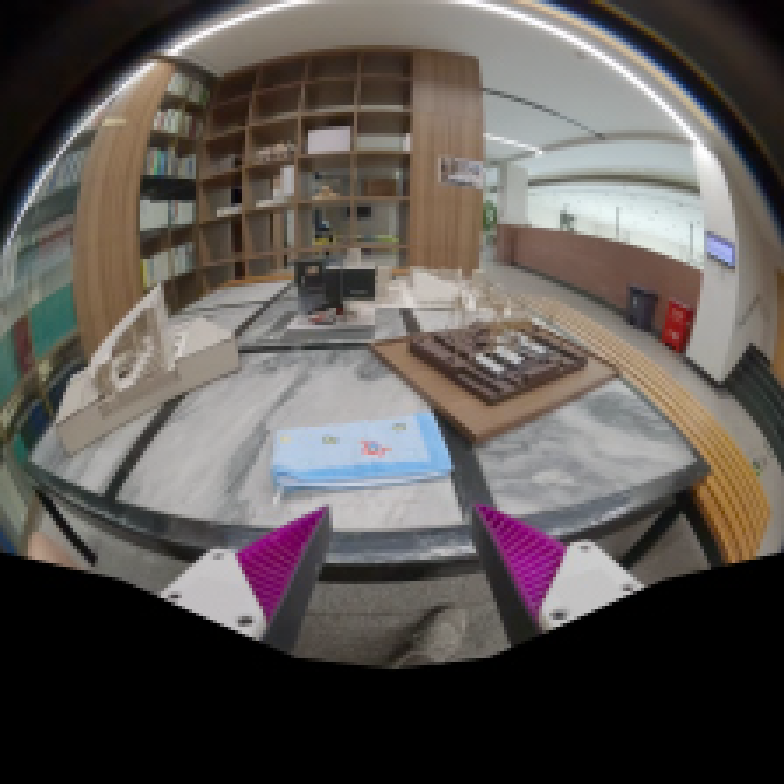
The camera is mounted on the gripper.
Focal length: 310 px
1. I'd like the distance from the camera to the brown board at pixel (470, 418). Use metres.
0.529
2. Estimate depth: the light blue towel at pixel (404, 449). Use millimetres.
445
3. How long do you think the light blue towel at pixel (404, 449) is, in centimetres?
24.4
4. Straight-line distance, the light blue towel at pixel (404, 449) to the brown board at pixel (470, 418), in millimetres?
153
